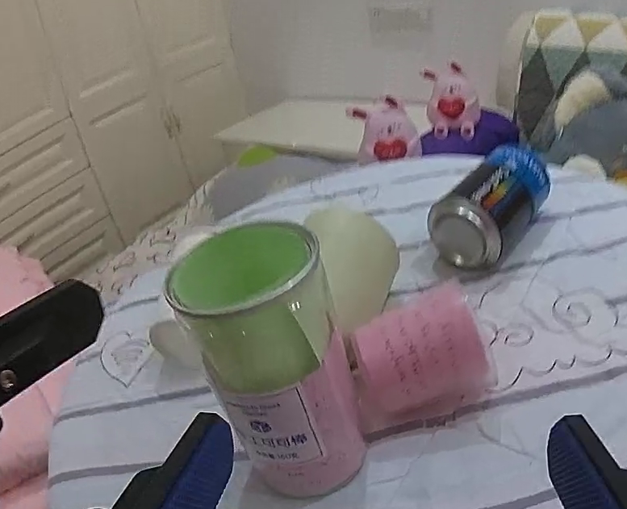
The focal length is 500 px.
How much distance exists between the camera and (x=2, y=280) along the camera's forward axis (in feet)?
3.646

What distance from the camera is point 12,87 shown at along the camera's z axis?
157.0cm

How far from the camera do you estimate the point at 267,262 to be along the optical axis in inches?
9.22

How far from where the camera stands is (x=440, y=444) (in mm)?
254

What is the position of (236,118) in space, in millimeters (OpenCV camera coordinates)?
(-375, -642, 2297)

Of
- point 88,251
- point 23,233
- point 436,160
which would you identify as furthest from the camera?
point 88,251

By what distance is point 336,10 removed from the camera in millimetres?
1623

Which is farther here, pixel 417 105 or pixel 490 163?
pixel 417 105

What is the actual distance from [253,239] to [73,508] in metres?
0.219

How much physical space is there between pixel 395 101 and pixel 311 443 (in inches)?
28.88

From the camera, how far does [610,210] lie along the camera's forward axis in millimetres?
401

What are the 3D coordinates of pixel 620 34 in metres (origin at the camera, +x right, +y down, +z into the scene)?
(0.658, -0.513, 0.879)

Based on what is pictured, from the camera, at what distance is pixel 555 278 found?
34.4 cm

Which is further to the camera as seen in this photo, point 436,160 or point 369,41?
point 369,41

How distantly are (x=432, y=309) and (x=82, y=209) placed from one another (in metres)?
1.933

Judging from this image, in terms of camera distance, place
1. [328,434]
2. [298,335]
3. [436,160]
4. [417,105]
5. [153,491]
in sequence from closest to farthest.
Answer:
[153,491] < [298,335] < [328,434] < [436,160] < [417,105]

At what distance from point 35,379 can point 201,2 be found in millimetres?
2261

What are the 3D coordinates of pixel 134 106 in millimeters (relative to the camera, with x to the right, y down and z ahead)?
(-766, -622, 1946)

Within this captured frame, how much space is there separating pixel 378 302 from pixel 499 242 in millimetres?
106

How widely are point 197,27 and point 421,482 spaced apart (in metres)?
2.198

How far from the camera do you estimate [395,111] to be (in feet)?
2.796

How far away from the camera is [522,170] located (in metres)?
0.389

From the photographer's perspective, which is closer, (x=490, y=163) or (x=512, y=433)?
(x=512, y=433)
